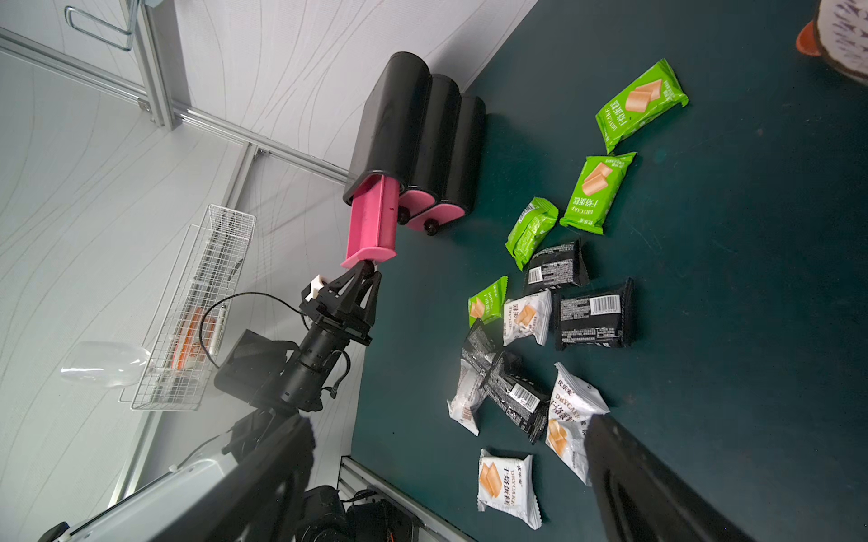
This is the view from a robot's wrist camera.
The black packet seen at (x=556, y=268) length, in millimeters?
63 millimeters
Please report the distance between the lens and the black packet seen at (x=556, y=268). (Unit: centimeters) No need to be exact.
32 centimeters
